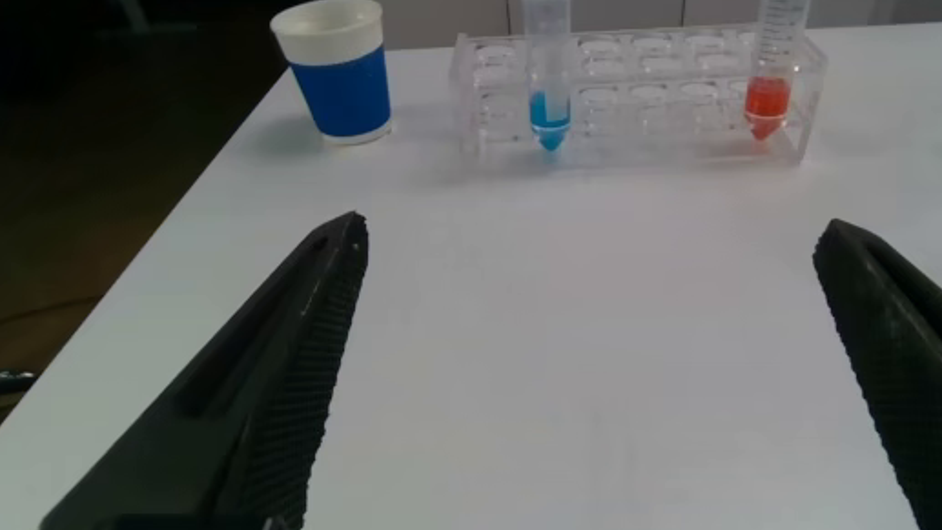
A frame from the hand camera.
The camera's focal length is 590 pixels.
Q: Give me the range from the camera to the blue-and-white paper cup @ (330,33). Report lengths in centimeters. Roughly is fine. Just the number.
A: 39
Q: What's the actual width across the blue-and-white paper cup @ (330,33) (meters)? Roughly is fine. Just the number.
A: 0.06
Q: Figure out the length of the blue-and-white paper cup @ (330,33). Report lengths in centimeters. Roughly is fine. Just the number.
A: 11
